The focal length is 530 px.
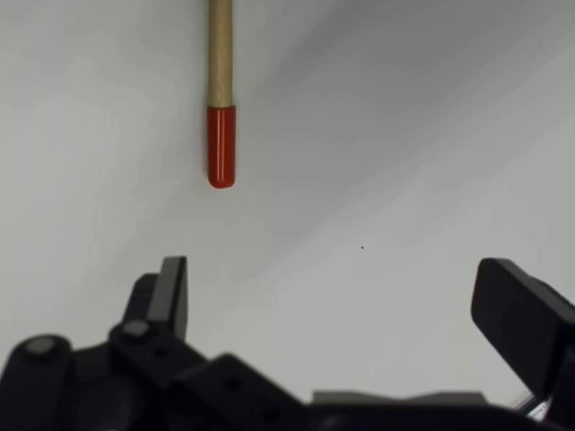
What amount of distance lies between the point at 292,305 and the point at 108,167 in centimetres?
15.3

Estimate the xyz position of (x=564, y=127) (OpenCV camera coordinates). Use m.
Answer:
(0.171, -0.055, 0.351)

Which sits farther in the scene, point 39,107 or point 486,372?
point 486,372

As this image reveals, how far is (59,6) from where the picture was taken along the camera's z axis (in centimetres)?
27.4

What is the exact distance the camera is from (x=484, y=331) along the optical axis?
0.164 m

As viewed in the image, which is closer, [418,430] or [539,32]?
[418,430]

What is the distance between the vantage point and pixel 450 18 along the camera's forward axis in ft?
1.032

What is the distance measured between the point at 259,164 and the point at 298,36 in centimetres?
7.7

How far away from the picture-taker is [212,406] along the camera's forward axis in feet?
0.279

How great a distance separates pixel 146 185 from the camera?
1.042ft

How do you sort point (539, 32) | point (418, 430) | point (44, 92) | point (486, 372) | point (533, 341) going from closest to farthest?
point (418, 430)
point (533, 341)
point (44, 92)
point (539, 32)
point (486, 372)

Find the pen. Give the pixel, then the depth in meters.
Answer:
(221, 70), 0.293 meters

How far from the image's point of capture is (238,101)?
309 mm

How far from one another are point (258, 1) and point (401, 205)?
0.506 feet

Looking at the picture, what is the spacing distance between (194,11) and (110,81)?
0.061 metres

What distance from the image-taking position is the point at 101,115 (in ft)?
0.979

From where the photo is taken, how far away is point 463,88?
331 mm

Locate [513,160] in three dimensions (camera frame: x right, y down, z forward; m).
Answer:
(0.141, -0.035, 0.353)
